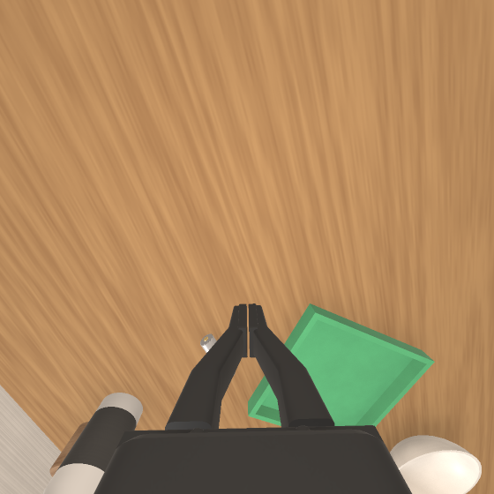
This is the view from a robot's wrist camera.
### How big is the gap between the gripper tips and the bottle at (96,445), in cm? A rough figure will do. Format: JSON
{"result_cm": 19}

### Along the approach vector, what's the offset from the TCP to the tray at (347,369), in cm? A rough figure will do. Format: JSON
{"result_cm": 5}

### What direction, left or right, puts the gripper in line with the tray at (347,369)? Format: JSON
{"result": "right"}

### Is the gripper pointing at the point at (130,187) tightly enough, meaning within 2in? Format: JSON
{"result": false}

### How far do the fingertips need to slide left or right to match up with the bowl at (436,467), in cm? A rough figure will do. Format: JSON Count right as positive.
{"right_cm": 25}

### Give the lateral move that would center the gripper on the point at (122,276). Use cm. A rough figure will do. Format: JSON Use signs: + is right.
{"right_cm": -12}

